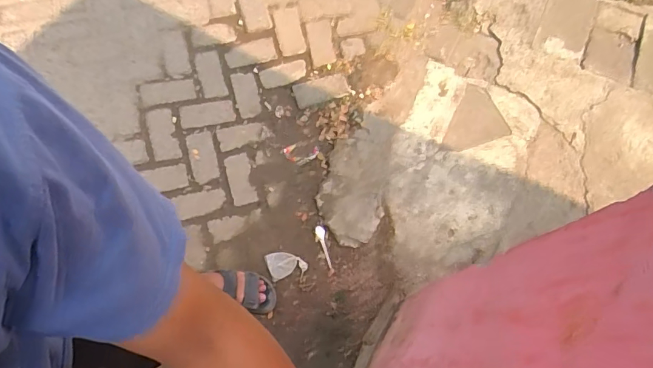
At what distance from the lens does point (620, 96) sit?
1.612 m

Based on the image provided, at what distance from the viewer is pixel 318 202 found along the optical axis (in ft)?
5.057

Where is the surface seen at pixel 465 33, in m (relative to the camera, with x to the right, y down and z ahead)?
(0.558, -0.604, 1.791)

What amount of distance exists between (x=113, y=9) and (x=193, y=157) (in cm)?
66.6

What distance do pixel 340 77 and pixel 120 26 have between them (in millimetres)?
843

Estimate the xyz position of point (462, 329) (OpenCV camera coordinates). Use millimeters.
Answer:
(200, 214, 660)

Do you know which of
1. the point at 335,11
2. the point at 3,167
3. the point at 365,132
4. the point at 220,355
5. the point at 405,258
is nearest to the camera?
the point at 3,167

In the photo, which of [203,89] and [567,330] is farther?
[203,89]

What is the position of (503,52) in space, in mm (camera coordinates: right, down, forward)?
(690, -512, 1744)

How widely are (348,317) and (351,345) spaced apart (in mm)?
85

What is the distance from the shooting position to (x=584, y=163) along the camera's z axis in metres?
1.543

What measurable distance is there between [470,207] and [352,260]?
16.50 inches

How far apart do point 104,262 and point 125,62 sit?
5.228 ft

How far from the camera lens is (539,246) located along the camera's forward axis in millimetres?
552

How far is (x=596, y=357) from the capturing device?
0.341 metres

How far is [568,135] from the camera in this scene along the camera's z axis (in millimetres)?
1559

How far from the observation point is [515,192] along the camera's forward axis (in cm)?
150.8

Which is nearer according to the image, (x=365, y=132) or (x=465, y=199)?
(x=465, y=199)

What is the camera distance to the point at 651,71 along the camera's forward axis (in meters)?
1.644

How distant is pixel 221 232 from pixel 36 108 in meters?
1.306

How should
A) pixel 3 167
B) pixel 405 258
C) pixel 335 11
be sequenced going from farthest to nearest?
pixel 335 11, pixel 405 258, pixel 3 167

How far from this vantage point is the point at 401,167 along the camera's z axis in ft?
5.108

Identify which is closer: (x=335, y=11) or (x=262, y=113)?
(x=262, y=113)
